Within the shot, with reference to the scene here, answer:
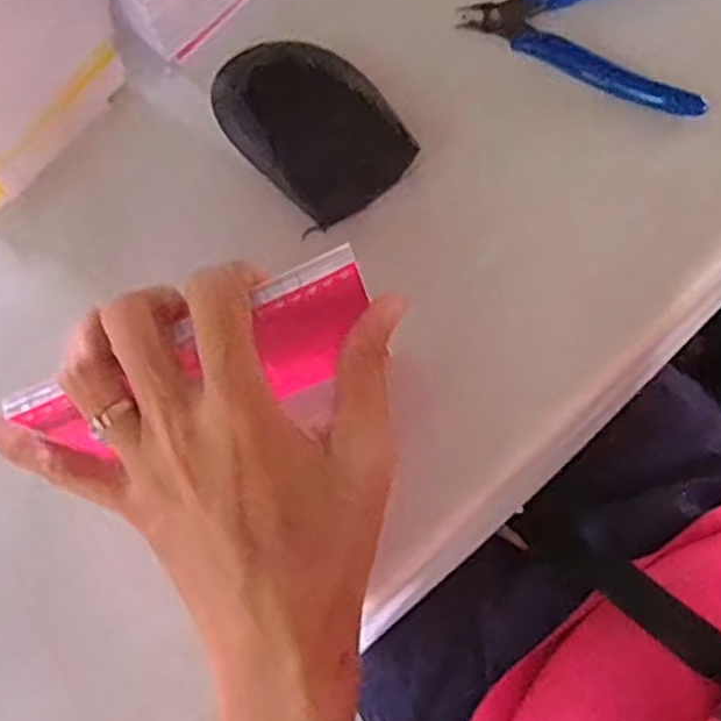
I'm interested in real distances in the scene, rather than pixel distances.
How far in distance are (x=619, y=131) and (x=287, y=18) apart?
0.554ft

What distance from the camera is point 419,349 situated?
0.349 metres

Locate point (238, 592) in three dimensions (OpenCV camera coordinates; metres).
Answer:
(-0.038, 0.073, 0.257)

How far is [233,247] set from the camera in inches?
14.45

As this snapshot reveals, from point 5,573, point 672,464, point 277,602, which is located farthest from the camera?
point 672,464

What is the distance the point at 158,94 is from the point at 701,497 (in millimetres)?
372

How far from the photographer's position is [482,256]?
354 mm

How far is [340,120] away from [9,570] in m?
0.233

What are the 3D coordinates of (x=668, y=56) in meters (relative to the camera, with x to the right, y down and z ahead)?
(0.144, -0.142, 0.352)

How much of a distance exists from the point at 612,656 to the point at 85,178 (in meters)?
0.342

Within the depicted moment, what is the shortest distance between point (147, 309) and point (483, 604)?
0.976 feet

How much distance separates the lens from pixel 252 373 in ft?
0.855

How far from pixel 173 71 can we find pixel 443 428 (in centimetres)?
21.5

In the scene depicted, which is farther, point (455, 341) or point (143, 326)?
point (455, 341)

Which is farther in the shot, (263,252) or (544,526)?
(544,526)

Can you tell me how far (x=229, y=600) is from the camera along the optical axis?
25.8 centimetres

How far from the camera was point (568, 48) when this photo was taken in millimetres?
357

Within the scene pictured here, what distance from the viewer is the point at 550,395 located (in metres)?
0.353

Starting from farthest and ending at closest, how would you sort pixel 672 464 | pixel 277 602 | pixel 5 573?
pixel 672 464
pixel 5 573
pixel 277 602

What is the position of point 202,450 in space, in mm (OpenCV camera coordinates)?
(-49, 28, 257)

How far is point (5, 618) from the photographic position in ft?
1.111

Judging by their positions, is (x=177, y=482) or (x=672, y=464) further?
(x=672, y=464)

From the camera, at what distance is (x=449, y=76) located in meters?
0.363
